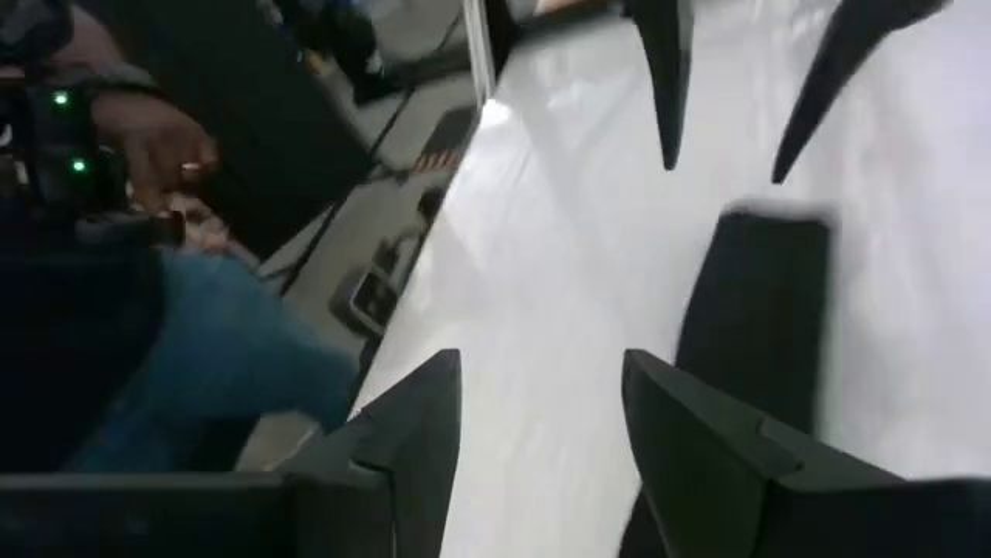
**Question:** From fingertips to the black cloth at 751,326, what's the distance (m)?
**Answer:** Distance is 0.208 m.

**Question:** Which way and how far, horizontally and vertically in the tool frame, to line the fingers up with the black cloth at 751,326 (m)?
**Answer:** You'd move 0.128 m to the right and 0.063 m down.

